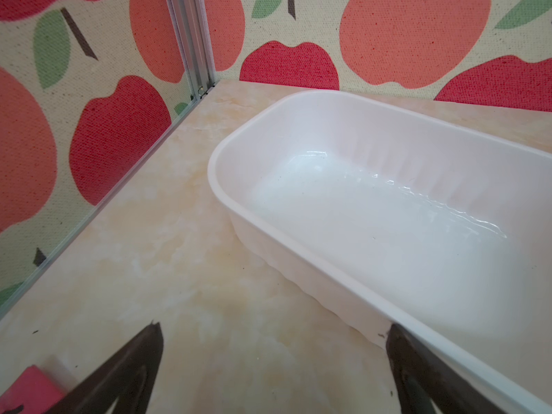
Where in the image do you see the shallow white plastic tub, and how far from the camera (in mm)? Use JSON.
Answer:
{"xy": [413, 143], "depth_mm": 203}

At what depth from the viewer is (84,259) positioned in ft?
0.61

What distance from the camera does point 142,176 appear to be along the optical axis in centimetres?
24.8

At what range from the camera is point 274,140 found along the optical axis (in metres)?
0.23

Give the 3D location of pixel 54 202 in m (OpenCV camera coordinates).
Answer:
(-0.230, -0.005, 0.238)

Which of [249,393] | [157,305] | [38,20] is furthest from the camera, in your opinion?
[38,20]

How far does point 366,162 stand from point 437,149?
0.208ft

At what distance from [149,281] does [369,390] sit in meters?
0.16

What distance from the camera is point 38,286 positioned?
0.17 metres

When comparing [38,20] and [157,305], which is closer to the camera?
[157,305]

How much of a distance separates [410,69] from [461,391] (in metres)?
0.42

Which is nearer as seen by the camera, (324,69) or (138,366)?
(138,366)

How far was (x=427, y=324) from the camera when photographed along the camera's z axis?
153mm

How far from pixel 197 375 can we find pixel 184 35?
1.459ft

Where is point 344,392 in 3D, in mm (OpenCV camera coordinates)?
(38, 98, 133)

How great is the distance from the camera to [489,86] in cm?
35.1

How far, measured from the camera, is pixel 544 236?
183mm

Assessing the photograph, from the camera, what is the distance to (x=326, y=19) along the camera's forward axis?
34.4 cm
